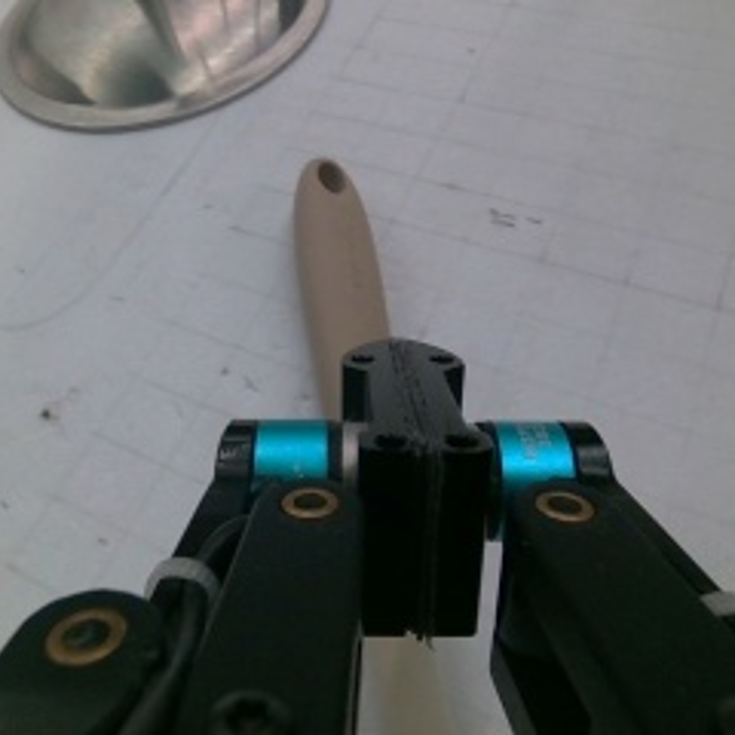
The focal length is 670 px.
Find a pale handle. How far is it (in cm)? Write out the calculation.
Pixel: (347, 313)
Endpoints: (304, 292), (380, 280)
Span in pixels = sqrt((380 - 304)^2 + (292 - 280)^2) = 77 px
True span: about 2.1 cm
Depth = focal length * true span / span in pixels = 670 * 2.1 / 77 = 18.3 cm
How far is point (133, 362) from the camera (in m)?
0.193
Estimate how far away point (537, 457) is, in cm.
7.4
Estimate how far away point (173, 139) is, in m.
0.242
